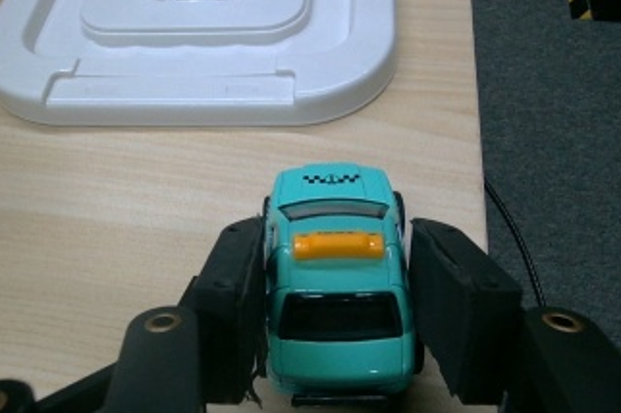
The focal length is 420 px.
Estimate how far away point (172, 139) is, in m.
0.154
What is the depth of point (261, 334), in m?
0.088
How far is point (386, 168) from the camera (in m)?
0.144
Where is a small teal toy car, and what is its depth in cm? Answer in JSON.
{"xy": [338, 282], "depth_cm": 8.7}
